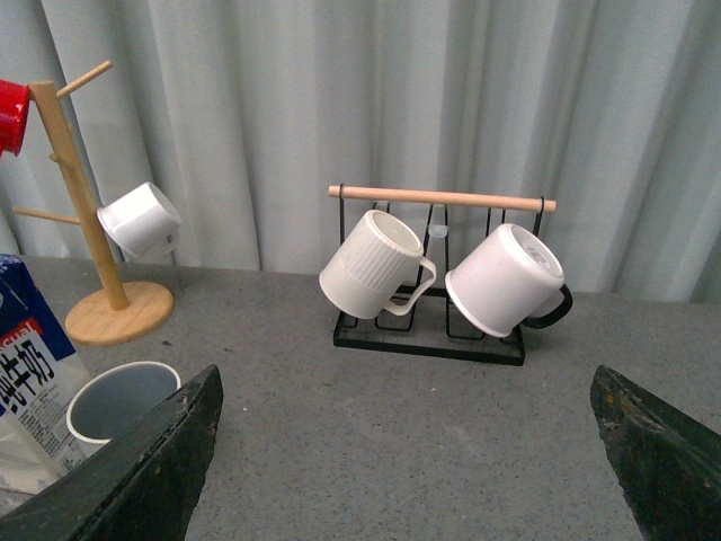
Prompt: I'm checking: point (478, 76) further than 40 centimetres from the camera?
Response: Yes.

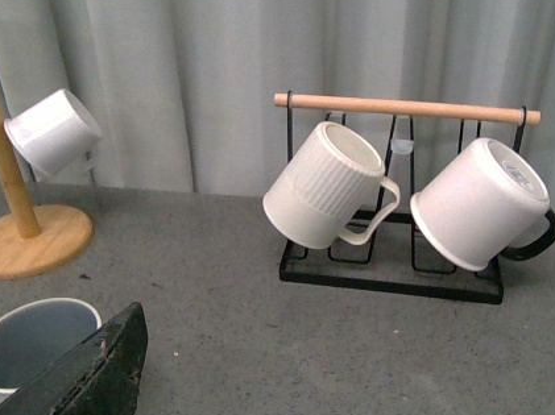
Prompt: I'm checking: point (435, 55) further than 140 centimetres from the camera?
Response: No.

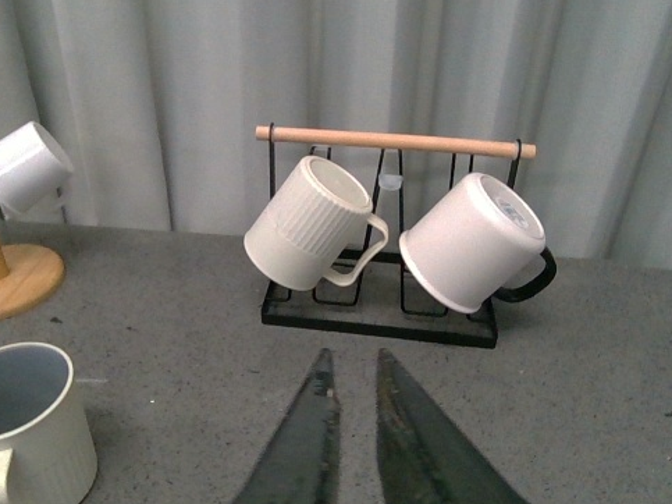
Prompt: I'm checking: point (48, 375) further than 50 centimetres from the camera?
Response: No.

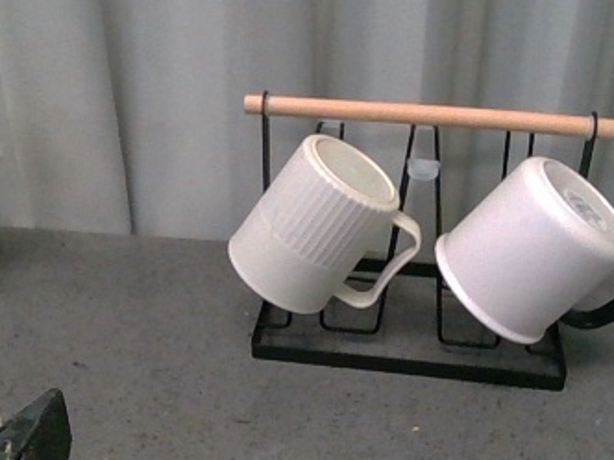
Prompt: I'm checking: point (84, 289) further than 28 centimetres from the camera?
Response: Yes.

